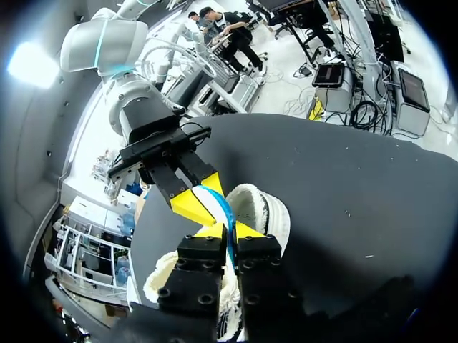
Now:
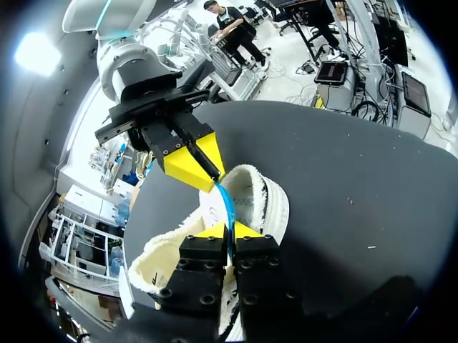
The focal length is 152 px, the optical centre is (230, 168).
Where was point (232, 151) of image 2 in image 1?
[233, 166]
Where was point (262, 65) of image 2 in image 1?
[259, 70]
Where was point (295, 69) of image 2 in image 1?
[293, 73]
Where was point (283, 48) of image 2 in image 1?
[279, 52]
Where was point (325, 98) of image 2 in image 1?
[324, 101]
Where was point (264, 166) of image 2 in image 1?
[264, 181]
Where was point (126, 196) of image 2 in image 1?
[130, 206]
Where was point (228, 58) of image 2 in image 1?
[225, 65]
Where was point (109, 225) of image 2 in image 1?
[114, 235]
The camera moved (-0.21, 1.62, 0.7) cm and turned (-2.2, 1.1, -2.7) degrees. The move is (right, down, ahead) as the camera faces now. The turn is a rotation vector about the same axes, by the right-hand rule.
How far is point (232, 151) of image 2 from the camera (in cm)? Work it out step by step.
In image 1: (233, 166)
Lens distortion: small
With the camera's turn undone = (233, 166) rotated by (2.2, -1.1, 2.7) degrees = (230, 160)
Disparity in y = 160 - 151 = 9 px, too small to triangulate
Depth ≈ 25.0 cm
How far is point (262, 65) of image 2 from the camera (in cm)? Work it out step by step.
In image 1: (259, 70)
Lens distortion: too large to triangulate
Depth ≈ 184.7 cm
